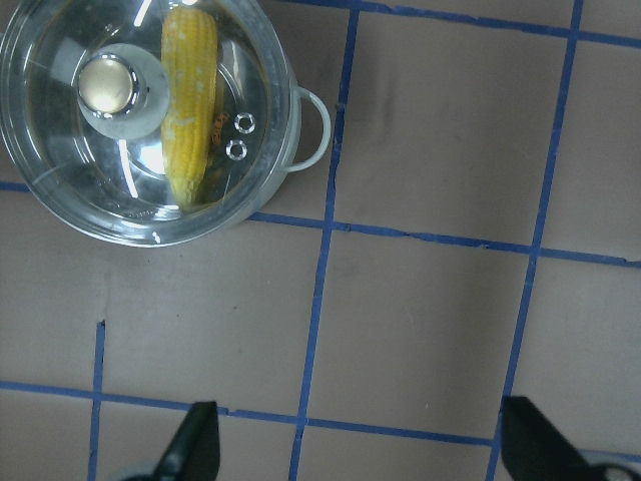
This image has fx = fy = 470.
distance from camera to pixel (x=246, y=16)? Tell me briefly.
Answer:
About 0.371 metres.
Find the distance between pixel (x=360, y=97) and the camera. Answer in a sentence.
Answer:
Its depth is about 0.503 metres.
how far away is pixel (x=483, y=289) from the camera in this shot
Answer in a sentence.
Answer:
Pixel (x=483, y=289) sits about 0.530 metres away.
Checking: how far is pixel (x=513, y=293) from my camera right now? Tell me briefly.
Answer:
Roughly 0.530 metres from the viewpoint.
